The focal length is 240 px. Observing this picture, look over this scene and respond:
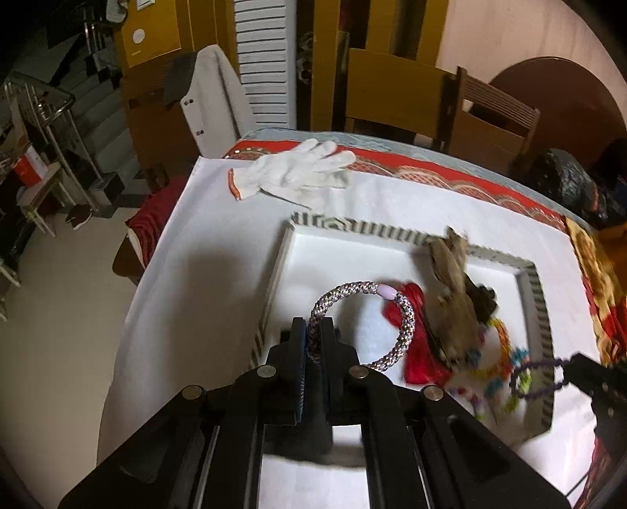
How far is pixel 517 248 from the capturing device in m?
0.286

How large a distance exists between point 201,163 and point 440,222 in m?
0.381

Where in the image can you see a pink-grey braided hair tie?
(368, 317)

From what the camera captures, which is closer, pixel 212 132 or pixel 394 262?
pixel 394 262

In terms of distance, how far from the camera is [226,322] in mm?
220

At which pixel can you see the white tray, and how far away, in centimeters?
[376,231], 24.9 centimeters

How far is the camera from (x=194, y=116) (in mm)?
627

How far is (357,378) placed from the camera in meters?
0.075

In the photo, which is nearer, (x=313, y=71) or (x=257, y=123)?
(x=313, y=71)

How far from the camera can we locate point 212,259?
25.8 centimetres

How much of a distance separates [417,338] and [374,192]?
0.705ft

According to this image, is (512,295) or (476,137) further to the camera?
(476,137)

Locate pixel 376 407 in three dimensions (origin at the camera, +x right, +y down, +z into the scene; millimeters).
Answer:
(18, 43, 60)

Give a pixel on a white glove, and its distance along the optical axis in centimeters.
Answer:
(297, 172), 32.6 centimeters

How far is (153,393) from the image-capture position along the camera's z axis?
17.4 centimetres

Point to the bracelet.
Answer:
(537, 376)

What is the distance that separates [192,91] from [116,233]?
3.992 ft

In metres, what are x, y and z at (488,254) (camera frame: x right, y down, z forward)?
(0.212, -0.010, 0.238)

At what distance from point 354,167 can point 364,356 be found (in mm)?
287

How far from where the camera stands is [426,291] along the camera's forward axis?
0.786ft

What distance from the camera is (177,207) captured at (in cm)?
30.9
